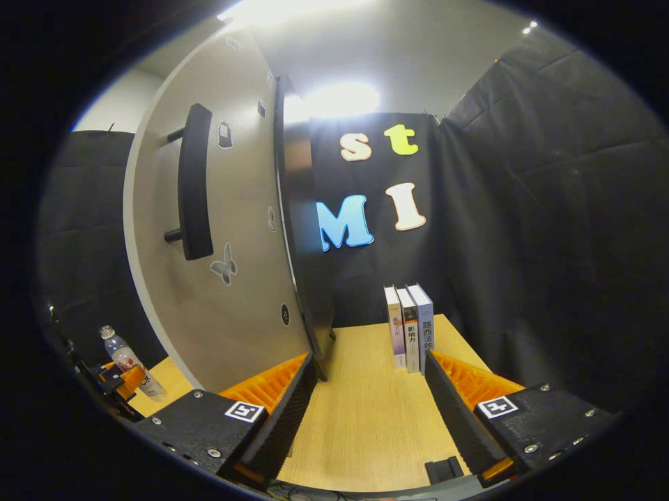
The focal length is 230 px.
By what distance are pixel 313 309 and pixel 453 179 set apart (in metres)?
0.982

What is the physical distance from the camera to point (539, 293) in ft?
1.616

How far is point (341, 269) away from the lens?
3.499ft

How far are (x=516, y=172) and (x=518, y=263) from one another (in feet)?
1.239

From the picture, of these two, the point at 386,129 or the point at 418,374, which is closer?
the point at 418,374

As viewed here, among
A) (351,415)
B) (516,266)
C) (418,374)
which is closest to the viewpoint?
(351,415)

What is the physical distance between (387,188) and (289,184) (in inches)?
30.95

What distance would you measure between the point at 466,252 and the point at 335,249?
2.027ft

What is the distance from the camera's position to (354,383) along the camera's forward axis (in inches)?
18.07

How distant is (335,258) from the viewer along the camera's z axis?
3.535 ft

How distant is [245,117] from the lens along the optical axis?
0.279m

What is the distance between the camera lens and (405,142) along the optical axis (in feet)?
3.707

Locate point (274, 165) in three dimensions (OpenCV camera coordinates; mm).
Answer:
(-126, -192, 407)

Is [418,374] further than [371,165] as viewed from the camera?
No

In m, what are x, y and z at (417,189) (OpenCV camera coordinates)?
(0.426, -0.367, 1.069)

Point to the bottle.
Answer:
(127, 362)

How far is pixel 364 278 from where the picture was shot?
3.429 feet

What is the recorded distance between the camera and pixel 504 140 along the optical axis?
553 mm
